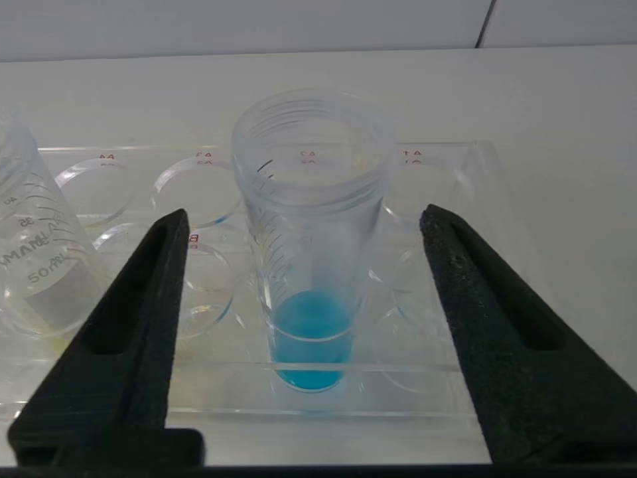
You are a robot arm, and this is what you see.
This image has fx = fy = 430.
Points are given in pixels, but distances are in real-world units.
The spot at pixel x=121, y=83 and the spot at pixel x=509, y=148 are 26.0 cm apart.
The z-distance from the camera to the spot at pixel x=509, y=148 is 26.5 cm.
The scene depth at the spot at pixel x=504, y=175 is 25.2 cm.
